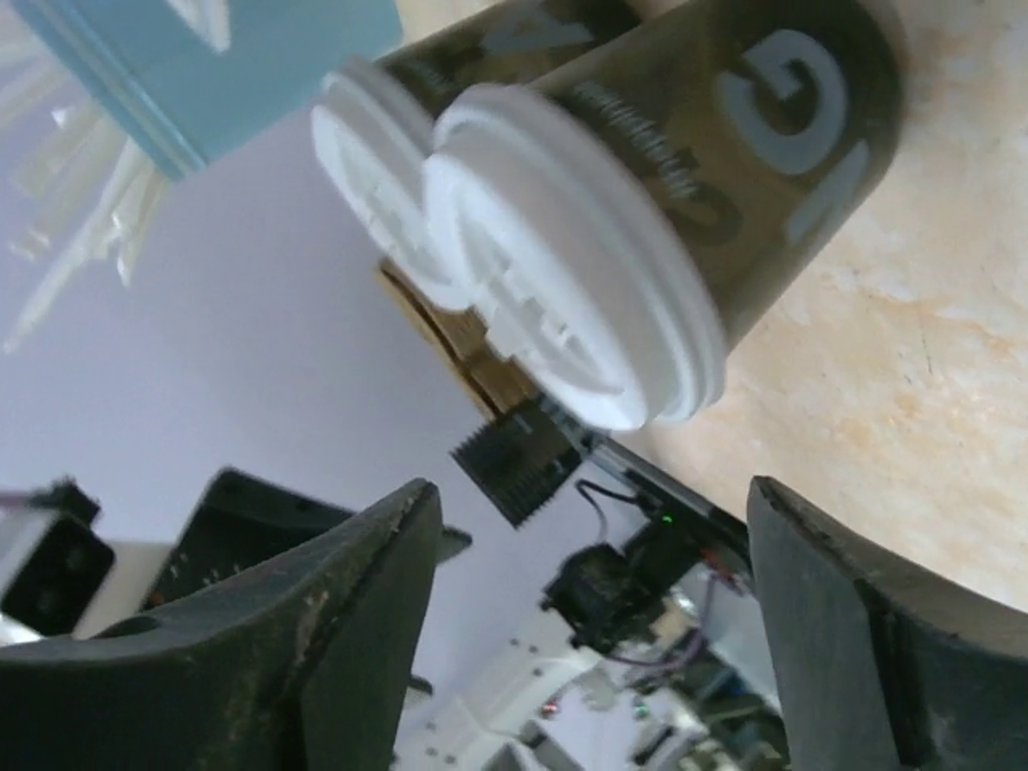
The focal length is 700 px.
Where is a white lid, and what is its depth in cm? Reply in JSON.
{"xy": [575, 273], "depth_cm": 12.6}
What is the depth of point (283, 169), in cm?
70.3
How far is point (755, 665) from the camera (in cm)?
95.3
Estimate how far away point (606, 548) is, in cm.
65.5
